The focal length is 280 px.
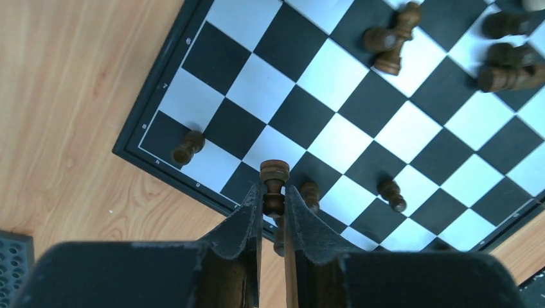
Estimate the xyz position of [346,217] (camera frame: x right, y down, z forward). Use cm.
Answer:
(5.8, 5.2, 23.4)

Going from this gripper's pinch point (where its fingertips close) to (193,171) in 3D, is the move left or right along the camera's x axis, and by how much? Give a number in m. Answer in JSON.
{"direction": "left", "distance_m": 0.064}

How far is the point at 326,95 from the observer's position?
0.19 metres

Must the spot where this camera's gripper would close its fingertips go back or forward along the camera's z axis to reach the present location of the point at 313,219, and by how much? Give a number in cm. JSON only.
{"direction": "back", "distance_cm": 5.3}

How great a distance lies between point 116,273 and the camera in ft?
0.10

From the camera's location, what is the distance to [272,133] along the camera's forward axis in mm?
205

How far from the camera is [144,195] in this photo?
251mm

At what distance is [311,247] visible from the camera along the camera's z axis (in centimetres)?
7.1

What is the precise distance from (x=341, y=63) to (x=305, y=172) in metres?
0.08

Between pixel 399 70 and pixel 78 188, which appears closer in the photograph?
pixel 399 70

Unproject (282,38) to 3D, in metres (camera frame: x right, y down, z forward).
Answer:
(0.003, -0.077, 0.180)

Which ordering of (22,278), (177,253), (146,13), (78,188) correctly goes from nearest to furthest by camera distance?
(177,253) < (146,13) < (78,188) < (22,278)

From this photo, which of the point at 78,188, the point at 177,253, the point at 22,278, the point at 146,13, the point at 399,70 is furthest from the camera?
the point at 22,278

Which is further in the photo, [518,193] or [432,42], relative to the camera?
[518,193]

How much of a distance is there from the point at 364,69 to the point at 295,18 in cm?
5.7

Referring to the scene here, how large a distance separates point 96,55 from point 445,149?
27.1 cm

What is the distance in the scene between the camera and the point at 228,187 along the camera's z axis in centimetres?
22.4

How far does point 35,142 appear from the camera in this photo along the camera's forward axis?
23.2cm

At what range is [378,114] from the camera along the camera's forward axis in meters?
0.20

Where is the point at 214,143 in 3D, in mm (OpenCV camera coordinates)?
(-47, -10, 209)

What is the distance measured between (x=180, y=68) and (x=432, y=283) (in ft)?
0.63

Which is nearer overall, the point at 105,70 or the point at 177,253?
the point at 177,253

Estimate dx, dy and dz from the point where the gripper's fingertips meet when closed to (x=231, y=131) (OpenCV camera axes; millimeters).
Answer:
(-32, -36, 56)

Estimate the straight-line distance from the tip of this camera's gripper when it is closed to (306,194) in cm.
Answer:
6.8

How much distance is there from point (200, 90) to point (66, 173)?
0.15 meters

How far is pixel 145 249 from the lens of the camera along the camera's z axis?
3.4 centimetres

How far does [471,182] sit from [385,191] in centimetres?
7.2
